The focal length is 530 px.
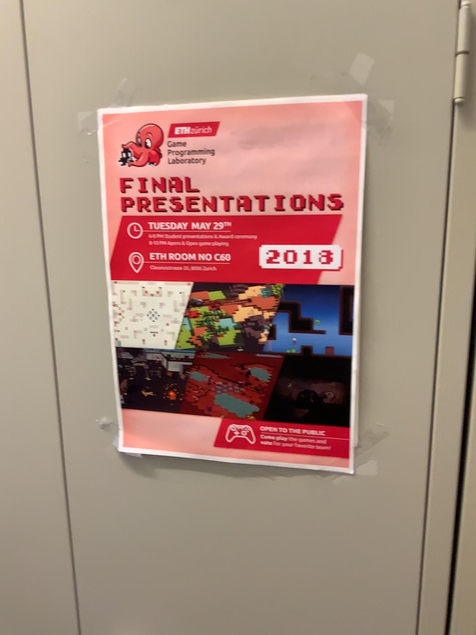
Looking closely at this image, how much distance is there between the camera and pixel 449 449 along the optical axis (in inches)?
23.4

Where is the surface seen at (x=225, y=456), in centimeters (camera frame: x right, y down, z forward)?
(-1, 18, 66)

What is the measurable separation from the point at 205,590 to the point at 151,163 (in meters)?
0.56

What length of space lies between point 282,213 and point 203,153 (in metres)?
0.11

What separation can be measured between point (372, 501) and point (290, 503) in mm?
99

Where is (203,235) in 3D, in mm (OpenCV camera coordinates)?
(-38, -85, 600)

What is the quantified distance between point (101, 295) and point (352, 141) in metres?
0.34

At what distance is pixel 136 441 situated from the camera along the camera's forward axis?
0.68 meters

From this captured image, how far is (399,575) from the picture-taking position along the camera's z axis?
643 millimetres

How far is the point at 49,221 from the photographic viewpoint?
0.65 metres

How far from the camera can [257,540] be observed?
68cm

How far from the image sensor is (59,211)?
2.11ft

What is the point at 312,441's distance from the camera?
63 cm

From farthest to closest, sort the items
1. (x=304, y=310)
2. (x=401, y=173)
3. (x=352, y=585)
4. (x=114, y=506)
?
1. (x=114, y=506)
2. (x=352, y=585)
3. (x=304, y=310)
4. (x=401, y=173)

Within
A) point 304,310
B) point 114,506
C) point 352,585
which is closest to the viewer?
point 304,310

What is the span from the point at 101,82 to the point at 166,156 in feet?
0.37

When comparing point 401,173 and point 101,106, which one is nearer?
point 401,173

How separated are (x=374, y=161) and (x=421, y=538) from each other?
1.44 feet

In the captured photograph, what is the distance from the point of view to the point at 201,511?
2.26 feet

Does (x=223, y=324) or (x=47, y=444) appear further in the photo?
(x=47, y=444)

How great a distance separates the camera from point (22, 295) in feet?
2.25

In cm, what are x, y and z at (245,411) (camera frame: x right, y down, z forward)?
(1, 12, 64)

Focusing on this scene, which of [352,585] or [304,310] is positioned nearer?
[304,310]
